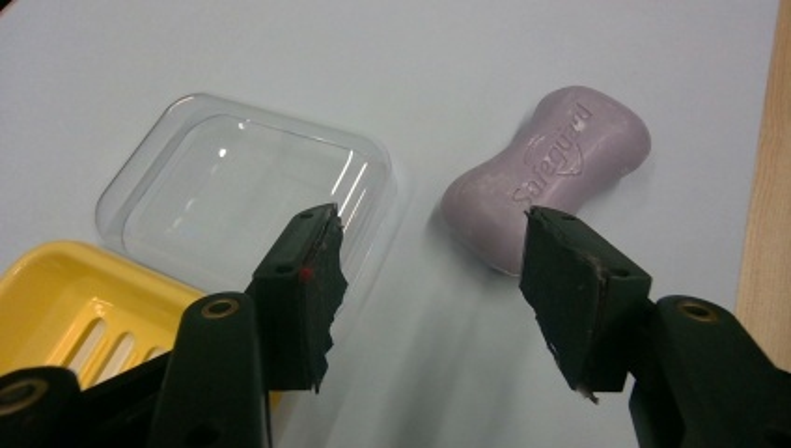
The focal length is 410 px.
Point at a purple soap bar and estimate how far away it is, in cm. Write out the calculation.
Location: (581, 144)
Endpoints: (468, 245), (621, 105)
Size in pixels = sqrt((621 - 468)^2 + (245 - 105)^2) = 207 px
Actual size ≈ 8.7 cm
Distance from the camera = focal length * actual size / size in pixels = 410 * 8.7 / 207 = 17.2 cm
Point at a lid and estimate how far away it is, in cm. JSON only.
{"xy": [234, 165], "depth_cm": 21.8}
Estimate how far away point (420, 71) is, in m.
0.229
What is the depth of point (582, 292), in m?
0.076
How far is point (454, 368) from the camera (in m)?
0.162
